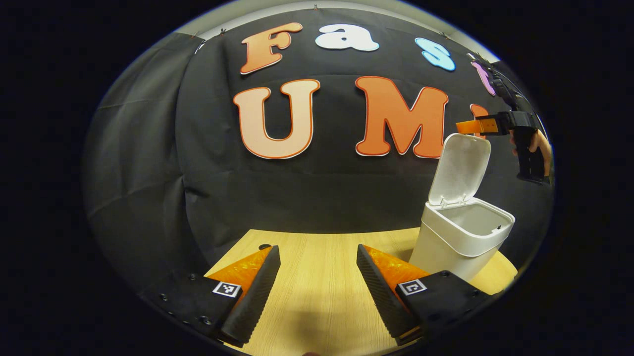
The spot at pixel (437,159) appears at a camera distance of 0.467 m.
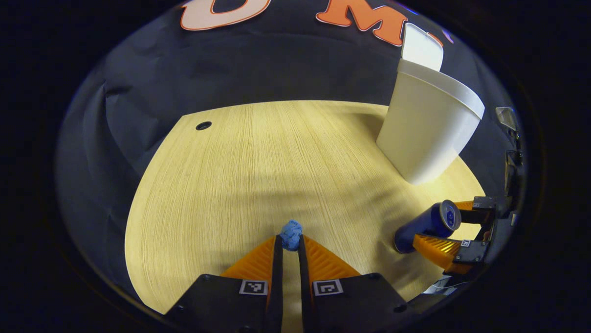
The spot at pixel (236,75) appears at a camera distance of 0.368 m.
